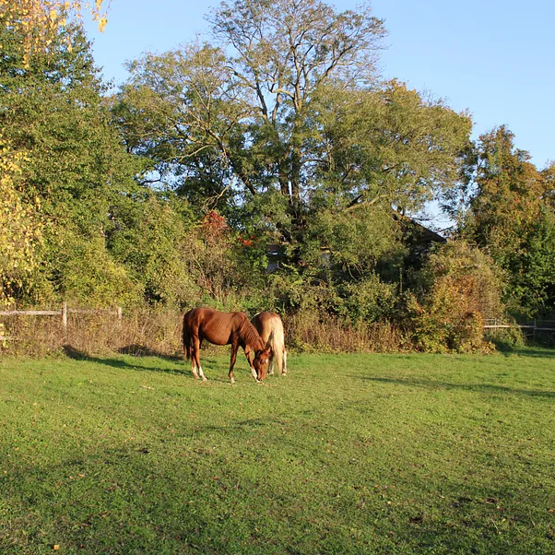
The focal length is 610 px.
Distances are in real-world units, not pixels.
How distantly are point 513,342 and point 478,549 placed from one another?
73.3ft

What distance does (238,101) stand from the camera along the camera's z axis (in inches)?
1138

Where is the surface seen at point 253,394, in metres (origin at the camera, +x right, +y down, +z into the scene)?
(-0.48, 2.37, 12.36)

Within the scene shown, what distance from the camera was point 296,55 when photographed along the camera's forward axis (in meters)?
29.9

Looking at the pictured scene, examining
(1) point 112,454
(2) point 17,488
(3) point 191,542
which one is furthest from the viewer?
(1) point 112,454

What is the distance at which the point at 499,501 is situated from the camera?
602 centimetres

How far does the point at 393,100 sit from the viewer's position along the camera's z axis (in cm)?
2886

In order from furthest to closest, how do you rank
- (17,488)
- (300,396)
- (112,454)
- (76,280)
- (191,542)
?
(76,280) > (300,396) > (112,454) > (17,488) > (191,542)

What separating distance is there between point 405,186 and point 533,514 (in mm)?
24160

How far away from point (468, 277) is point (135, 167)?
50.5 feet

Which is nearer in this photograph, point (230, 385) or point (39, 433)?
point (39, 433)

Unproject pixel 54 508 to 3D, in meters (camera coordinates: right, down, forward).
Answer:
(-2.00, 2.07, 5.48)

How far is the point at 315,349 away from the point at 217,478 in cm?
1493

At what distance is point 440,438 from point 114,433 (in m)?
4.64

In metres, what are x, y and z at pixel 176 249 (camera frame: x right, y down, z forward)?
(-4.07, -1.13, 24.57)

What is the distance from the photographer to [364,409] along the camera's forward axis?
35.1 feet

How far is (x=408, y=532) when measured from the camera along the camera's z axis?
5220 millimetres

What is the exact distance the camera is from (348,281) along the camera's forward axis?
2763 centimetres

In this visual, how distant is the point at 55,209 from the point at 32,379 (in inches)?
367

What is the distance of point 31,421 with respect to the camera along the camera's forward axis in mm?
8963

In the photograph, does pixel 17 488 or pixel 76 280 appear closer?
pixel 17 488

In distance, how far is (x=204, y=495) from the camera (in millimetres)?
5960

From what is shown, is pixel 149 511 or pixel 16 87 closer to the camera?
pixel 149 511
